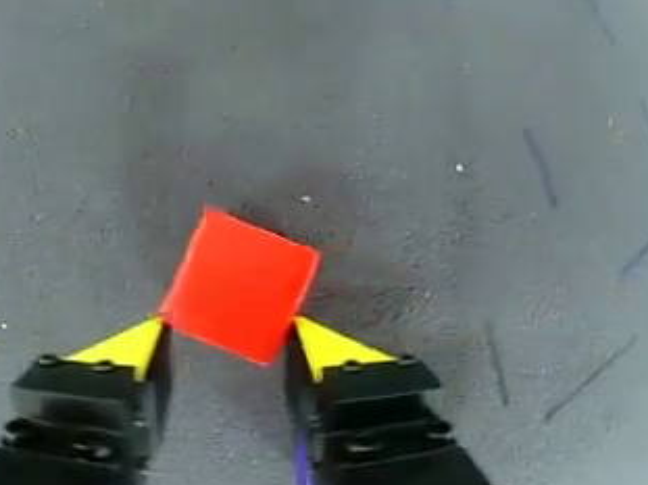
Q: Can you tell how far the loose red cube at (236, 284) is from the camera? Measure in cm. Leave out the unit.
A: 9.7
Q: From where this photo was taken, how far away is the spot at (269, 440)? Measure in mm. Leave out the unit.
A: 132
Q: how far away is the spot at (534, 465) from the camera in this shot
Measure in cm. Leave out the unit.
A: 14.8
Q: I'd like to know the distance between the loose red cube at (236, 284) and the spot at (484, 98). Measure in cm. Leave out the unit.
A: 11.2
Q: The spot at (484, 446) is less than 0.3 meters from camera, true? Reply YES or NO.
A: YES
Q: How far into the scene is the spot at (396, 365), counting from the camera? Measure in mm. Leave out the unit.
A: 88
